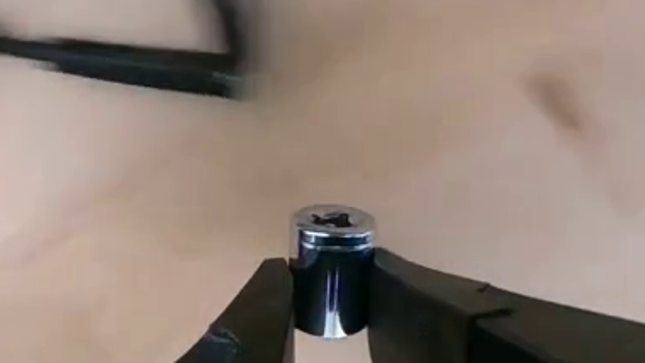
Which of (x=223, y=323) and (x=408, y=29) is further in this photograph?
(x=408, y=29)

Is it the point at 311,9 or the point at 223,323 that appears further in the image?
the point at 311,9

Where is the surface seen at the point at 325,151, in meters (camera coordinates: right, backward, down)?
(0.000, -0.115, -0.006)

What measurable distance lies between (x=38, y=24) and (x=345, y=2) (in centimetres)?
6.1

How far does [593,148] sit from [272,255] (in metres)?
0.07

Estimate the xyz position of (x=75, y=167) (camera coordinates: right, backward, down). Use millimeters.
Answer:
(-53, -114, -3)

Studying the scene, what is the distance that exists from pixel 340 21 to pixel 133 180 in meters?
0.05

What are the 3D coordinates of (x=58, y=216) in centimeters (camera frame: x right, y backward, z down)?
(-5.8, -11.7, 0.8)

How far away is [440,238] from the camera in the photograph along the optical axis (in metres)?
0.12

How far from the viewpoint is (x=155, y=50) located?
0.11 m

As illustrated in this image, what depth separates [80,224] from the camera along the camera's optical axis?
0.387ft

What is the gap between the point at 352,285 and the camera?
3.83 inches

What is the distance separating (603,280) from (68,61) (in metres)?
0.12

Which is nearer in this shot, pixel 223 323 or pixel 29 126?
pixel 223 323

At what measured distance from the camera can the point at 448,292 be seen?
80mm

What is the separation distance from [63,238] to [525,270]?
0.338 feet

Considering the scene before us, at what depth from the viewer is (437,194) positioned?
11.9cm

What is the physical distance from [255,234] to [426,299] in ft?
0.17

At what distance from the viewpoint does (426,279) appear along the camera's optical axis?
0.293 feet

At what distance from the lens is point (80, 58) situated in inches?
4.16

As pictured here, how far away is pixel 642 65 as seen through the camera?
11.3 cm
